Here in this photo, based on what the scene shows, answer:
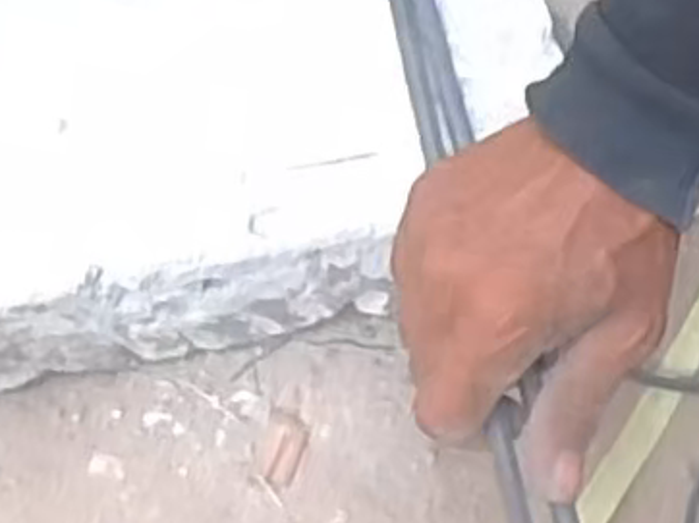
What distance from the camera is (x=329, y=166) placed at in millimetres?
461

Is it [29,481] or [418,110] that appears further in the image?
[29,481]

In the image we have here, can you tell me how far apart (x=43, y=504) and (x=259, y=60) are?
20.3cm

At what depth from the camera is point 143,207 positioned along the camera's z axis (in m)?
0.46

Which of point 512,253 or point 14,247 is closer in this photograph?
point 512,253

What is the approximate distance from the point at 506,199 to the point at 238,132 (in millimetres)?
125

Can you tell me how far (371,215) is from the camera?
0.45 m

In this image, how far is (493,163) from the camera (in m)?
0.41

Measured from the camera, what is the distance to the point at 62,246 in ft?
1.49

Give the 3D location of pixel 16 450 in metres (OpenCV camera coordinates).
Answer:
(-0.140, 0.079, 0.531)

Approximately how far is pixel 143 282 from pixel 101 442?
10.2 cm

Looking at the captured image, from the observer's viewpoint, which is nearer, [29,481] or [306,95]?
[306,95]

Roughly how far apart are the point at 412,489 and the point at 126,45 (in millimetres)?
213

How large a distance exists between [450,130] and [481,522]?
162 millimetres

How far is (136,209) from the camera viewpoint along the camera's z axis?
461 mm

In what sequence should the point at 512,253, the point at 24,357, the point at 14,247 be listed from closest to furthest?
the point at 512,253 < the point at 14,247 < the point at 24,357

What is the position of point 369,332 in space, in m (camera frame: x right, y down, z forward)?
(0.009, 0.031, 0.542)

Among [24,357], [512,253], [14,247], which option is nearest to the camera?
[512,253]

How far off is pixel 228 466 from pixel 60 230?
12.7 cm

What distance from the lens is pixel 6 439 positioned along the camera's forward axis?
20.98 inches

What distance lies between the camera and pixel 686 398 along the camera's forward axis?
0.52 m

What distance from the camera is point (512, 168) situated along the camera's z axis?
40.2cm

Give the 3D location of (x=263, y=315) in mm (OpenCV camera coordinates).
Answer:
(-35, 22, 511)
